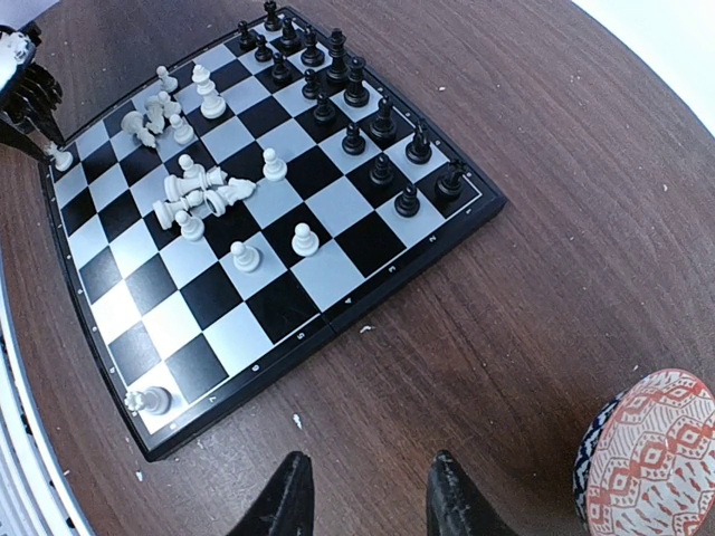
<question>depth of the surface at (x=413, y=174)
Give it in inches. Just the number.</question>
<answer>9.5</answer>
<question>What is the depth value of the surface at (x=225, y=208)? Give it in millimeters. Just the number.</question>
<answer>221</answer>
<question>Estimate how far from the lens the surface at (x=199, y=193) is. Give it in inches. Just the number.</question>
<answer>8.9</answer>
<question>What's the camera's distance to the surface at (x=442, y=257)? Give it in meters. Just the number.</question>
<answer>0.241</answer>
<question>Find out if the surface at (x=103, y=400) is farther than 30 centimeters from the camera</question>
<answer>No</answer>
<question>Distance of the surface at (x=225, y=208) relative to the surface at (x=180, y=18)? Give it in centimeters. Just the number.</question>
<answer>29.2</answer>
